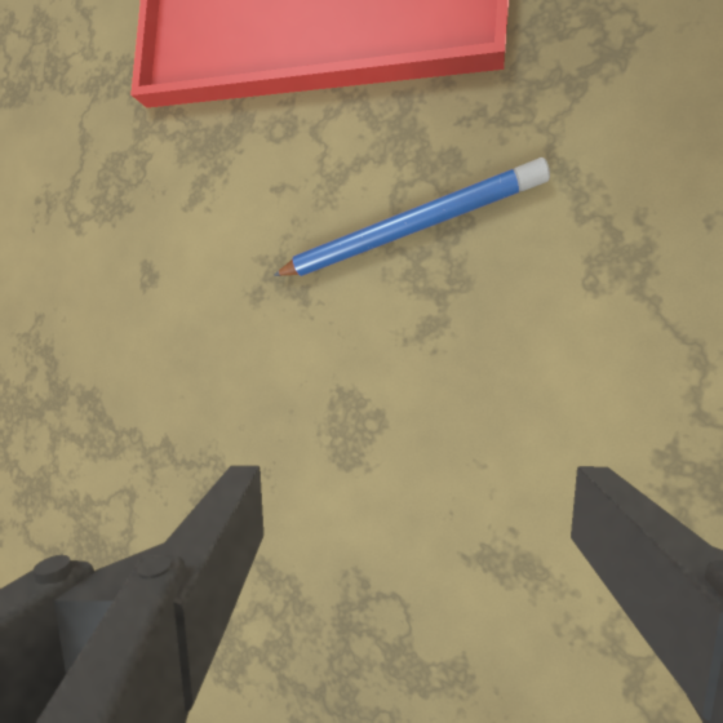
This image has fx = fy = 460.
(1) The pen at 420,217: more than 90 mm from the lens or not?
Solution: yes
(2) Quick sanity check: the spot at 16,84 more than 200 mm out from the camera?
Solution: yes
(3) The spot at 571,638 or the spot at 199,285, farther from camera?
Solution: the spot at 199,285
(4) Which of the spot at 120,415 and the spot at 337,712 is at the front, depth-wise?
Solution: the spot at 337,712
